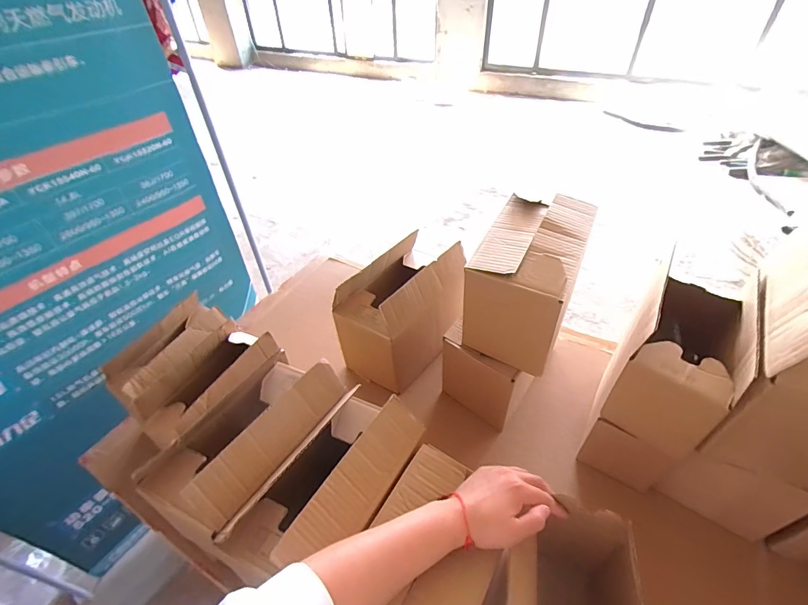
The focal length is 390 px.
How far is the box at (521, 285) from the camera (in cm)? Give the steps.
Opposite edges: (559, 194), (500, 362)
True size: about 27.2 cm
Apparent size = sqrt((559 - 500)^2 + (362 - 194)^2) = 178 px
Depth = focal length * true size / apparent size = 390 * 27.2 / 178 = 59.6 cm
